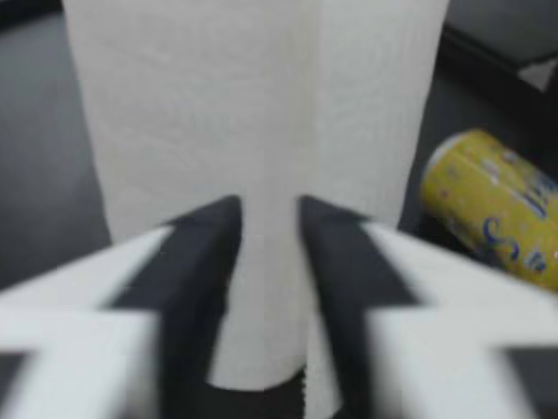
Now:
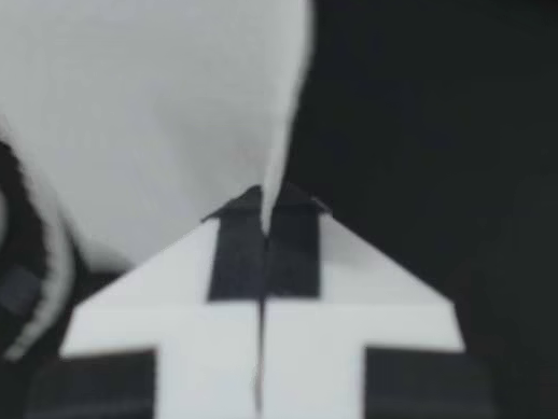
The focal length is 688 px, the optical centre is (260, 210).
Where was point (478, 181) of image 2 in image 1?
out of view
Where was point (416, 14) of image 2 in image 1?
out of view
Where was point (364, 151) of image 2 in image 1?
out of view
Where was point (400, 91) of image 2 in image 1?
out of view
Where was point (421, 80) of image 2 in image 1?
out of view
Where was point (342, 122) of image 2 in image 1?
out of view
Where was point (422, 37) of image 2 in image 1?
out of view
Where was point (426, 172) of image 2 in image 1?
out of view
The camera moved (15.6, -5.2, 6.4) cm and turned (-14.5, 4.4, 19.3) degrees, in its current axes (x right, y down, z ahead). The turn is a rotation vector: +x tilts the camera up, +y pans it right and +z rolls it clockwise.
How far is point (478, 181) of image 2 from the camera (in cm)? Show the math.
Match in image 1: out of view, so can't triangulate
Depth ≈ 33.6 cm
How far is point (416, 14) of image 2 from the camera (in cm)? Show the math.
Match in image 1: out of view, so can't triangulate
Depth ≈ 39.9 cm
